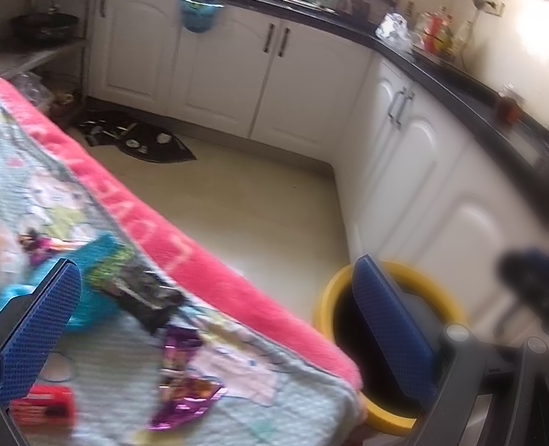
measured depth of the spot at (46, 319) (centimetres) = 7.7
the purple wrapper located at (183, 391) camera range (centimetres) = 21.7
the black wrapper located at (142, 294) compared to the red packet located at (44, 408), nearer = red packet
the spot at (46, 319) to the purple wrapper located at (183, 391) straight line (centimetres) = 17.0
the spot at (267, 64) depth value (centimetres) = 131.0
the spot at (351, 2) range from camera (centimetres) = 149.5
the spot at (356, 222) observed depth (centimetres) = 118.3
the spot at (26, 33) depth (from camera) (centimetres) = 89.9
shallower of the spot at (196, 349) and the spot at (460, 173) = spot at (196, 349)
